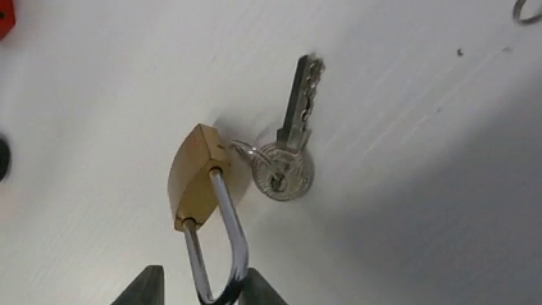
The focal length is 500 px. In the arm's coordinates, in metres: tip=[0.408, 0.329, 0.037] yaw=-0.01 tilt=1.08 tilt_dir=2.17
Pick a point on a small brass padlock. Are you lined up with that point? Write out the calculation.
Small brass padlock: at (201, 164)
Going straight down, the gripper lands at: (202, 277)
Gap right in the picture ~ -0.009 m
Gap up in the picture ~ 0.034 m
Picture right, in the arm's axes = (cos(yaw), sin(yaw)) = (cos(-0.01), sin(-0.01)) = (1.000, -0.010)
Picture up, in the arm's axes = (-sin(yaw), cos(yaw)) = (0.010, 1.000)
Move = gap right * picture right + gap up * picture up = -0.009 * (1.000, -0.010) + 0.034 * (0.010, 1.000) = (-0.009, 0.034) m
New position = tip + move = (0.408, 0.329) + (-0.009, 0.034) = (0.399, 0.363) m
Distance to move = sqrt((-0.009)**2 + 0.034**2) = 0.035 m
Lined up (within 0.02 m)? 0.035 >= 0.02, so no
